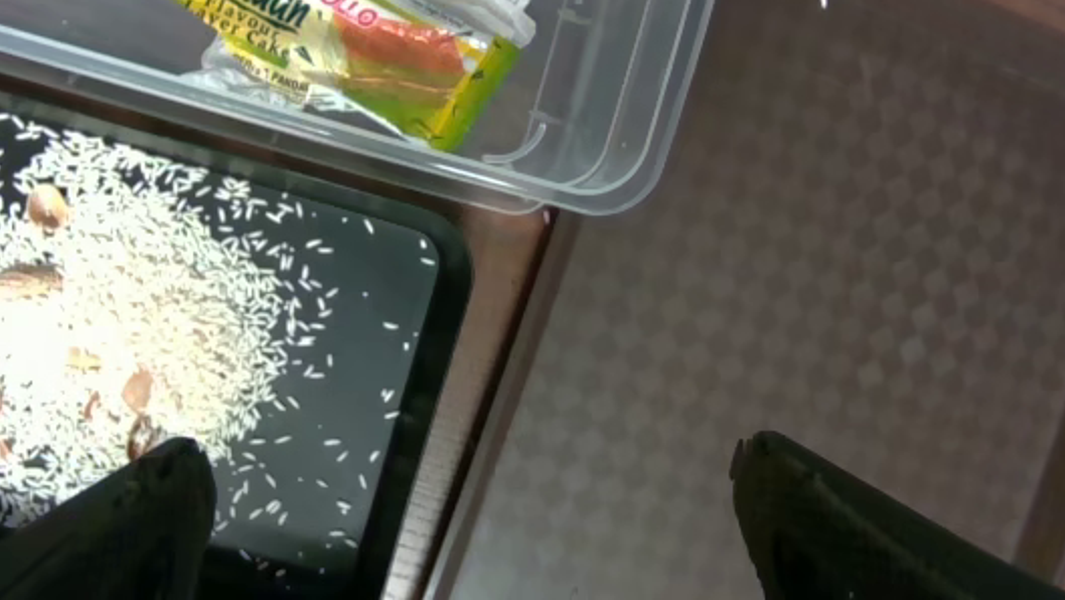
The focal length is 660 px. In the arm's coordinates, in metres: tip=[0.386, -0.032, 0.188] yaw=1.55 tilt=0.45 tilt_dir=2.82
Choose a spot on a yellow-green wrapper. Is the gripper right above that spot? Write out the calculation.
Yellow-green wrapper: at (317, 23)
Where the gripper would land: (402, 303)
Error right in the picture: about -0.034 m
Error up in the picture: about 0.111 m
Picture right, in the arm's axes = (cos(yaw), sin(yaw)) = (cos(1.55), sin(1.55)) = (0.021, 1.000)
Picture up, in the arm's axes = (-sin(yaw), cos(yaw)) = (-1.000, 0.021)
Move = error right * picture right + error up * picture up = -0.034 * (0.021, 1.000) + 0.111 * (-1.000, 0.021) = (-0.112, -0.032) m
Goal = tip + move = (0.386, -0.032) + (-0.112, -0.032) = (0.274, -0.064) m
Length of the move = sqrt((-0.112)^2 + (-0.032)^2) = 0.116 m
Lined up (within 0.02 m)? 0.116 >= 0.02, so no
